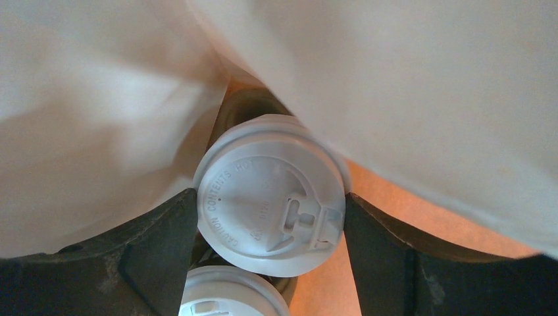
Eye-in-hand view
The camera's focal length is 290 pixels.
- distance from camera to point x=419, y=237: 8 cm
- distance between point x=164, y=291 and point x=97, y=289: 4 cm
- point x=164, y=291 camera range: 10 cm
- depth to point x=187, y=193: 13 cm
- 3D distance between point x=419, y=237 and point x=187, y=193: 10 cm
- farther target (point x=125, y=260, point x=288, y=164): point x=288, y=164
- point x=307, y=162 observed depth: 14 cm
- point x=97, y=289 depth value: 6 cm
